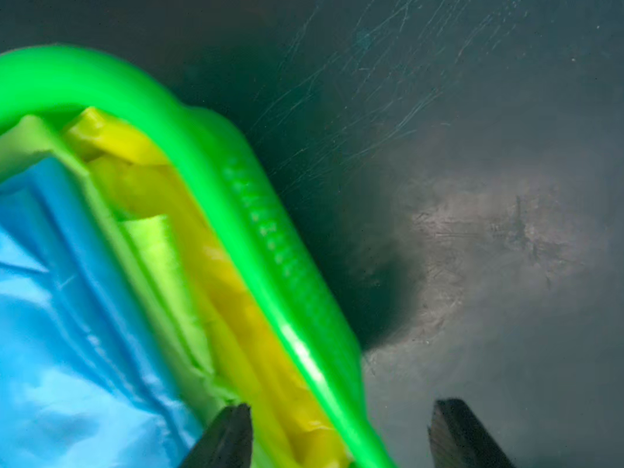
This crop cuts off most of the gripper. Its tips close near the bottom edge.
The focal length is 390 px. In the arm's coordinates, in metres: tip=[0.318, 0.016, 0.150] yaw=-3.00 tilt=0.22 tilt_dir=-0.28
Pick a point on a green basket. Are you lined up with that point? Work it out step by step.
Green basket: pixel (54, 80)
Going straight down, the gripper lands at: (391, 220)
Gap right in the image ~ -0.111 m
Gap up in the image ~ 0.073 m
Image right, in the arm's axes = (cos(yaw), sin(yaw)) = (cos(-3.00), sin(-3.00)) = (-0.990, -0.141)
Image up, in the arm's axes = (-sin(yaw), cos(yaw)) = (0.141, -0.990)
Move = gap right * image right + gap up * image up = -0.111 * (-0.990, -0.141) + 0.073 * (0.141, -0.990) = (0.120, -0.057) m
Goal = tip + move = (0.318, 0.016) + (0.120, -0.057) = (0.438, -0.041) m
Distance to move = sqrt(0.120**2 + (-0.057)**2) = 0.133 m
Lined up (within 0.02 m)? 0.133 >= 0.02, so no
